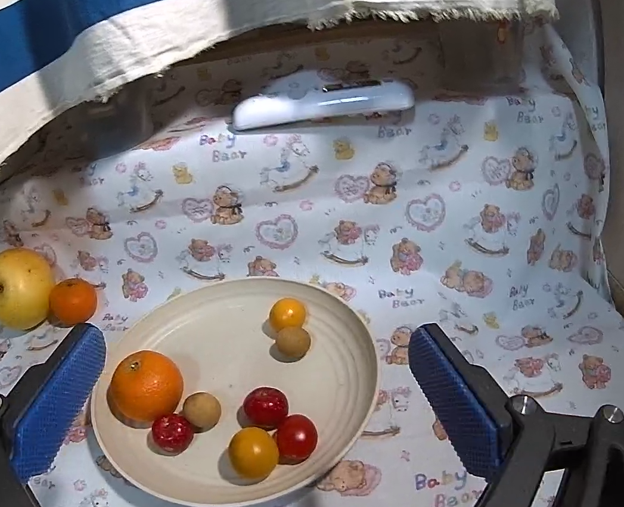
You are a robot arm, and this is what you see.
- the spot at pixel column 540, row 49 camera depth: 0.273m
- the spot at pixel column 201, row 163 z distance from camera: 0.277m
- the spot at pixel column 362, row 451 camera distance: 0.194m
- the spot at pixel column 3, row 392 range from camera: 0.230m
- direct distance the spot at pixel column 174, row 277–the spot at pixel column 3, row 392: 0.211m
- the spot at pixel column 540, row 49 to the spot at pixel column 506, row 193 straight line: 0.161m
- the spot at pixel column 506, row 193 camera distance: 0.288m
- viewer distance to the spot at pixel column 76, row 484: 0.170m
